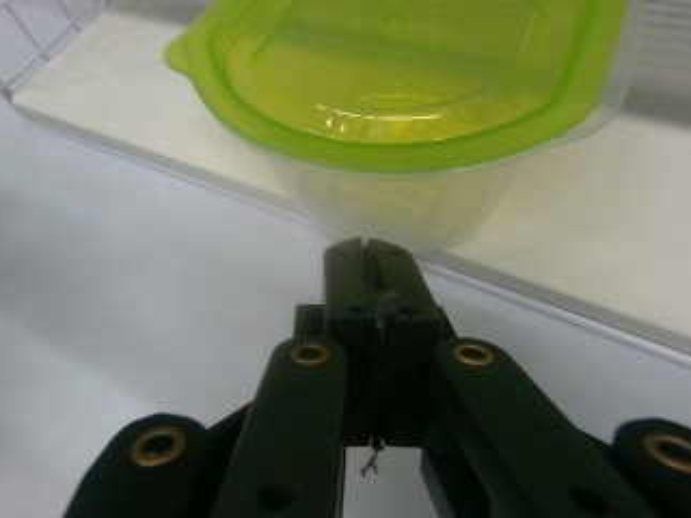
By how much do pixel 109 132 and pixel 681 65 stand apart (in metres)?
0.232

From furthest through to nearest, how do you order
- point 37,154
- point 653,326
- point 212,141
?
1. point 37,154
2. point 212,141
3. point 653,326

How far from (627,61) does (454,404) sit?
17.6 centimetres

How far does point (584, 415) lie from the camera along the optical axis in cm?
14.0

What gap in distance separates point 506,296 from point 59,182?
0.197 metres

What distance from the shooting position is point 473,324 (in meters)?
0.157

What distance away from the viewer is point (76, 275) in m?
0.181

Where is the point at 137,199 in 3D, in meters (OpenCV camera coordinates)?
(-0.090, -0.026, 0.198)

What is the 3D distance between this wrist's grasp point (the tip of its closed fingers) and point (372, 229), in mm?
55

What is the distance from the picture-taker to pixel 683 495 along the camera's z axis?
54 millimetres

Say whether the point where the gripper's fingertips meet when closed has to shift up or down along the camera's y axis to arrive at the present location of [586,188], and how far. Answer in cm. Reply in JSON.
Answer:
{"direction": "up", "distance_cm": 3.0}

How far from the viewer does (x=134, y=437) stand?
0.196 ft

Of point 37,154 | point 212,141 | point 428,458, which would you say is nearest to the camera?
point 428,458

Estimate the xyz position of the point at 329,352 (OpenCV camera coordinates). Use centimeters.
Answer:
(-0.3, 1.5, 7.6)

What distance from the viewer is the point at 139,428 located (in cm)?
6.1

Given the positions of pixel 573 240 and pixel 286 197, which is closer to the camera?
pixel 573 240

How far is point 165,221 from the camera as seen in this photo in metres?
0.190

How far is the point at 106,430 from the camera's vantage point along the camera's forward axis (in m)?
0.149

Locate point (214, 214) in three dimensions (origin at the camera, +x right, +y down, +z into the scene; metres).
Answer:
(-0.054, -0.018, 0.189)

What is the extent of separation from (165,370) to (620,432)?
0.137 metres

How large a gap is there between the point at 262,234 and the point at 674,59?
17.1 centimetres

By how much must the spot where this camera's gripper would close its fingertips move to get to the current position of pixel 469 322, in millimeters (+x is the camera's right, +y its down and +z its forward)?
(39, 15, 44)

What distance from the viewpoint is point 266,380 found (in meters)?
0.069

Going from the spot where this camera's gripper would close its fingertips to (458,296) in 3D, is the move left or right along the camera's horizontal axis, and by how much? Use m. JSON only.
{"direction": "right", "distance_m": 0.036}

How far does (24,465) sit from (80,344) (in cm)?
4.2

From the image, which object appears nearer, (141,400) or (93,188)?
(141,400)
